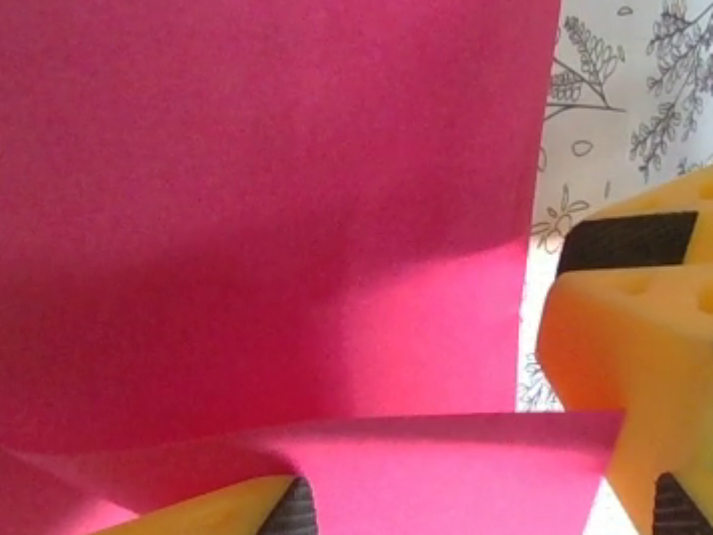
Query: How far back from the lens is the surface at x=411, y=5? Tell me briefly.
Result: The depth is 11.0 centimetres.
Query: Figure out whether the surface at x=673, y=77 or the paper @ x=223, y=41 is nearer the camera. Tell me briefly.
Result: The paper @ x=223, y=41 is nearer.
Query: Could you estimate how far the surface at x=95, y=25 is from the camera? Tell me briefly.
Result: Maybe 8.5 centimetres.
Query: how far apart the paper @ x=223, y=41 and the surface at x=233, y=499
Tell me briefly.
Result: About 5.2 centimetres.
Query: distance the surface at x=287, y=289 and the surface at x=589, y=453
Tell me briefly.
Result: Best guess: 4.7 centimetres.
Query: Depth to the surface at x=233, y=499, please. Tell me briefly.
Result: 8.6 centimetres or so.
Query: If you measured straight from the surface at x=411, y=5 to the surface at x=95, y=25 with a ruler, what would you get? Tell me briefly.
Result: ~4.5 centimetres
